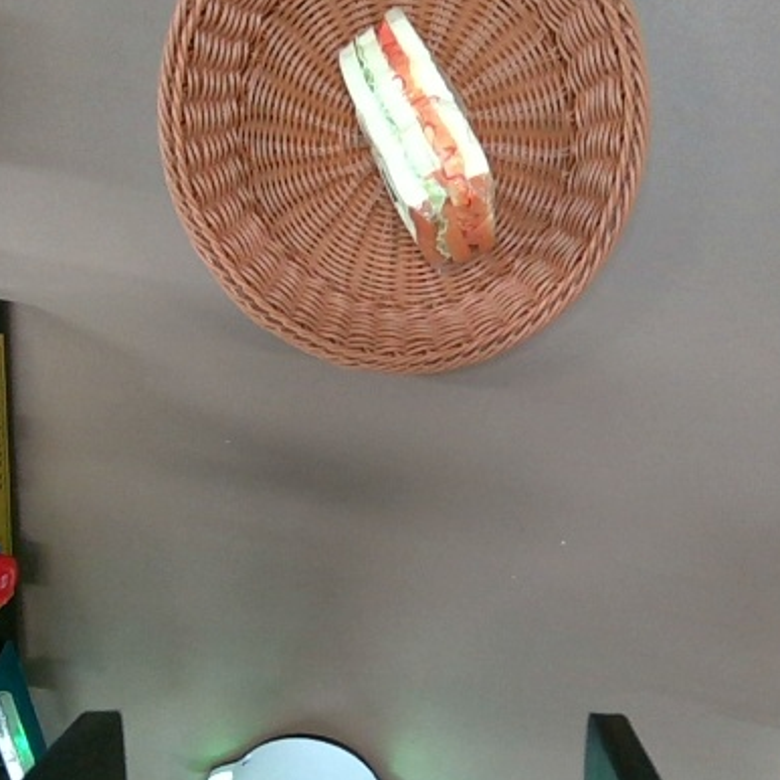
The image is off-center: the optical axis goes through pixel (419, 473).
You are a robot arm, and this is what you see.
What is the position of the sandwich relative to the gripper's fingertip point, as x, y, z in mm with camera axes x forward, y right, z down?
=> [246, 17, -217]
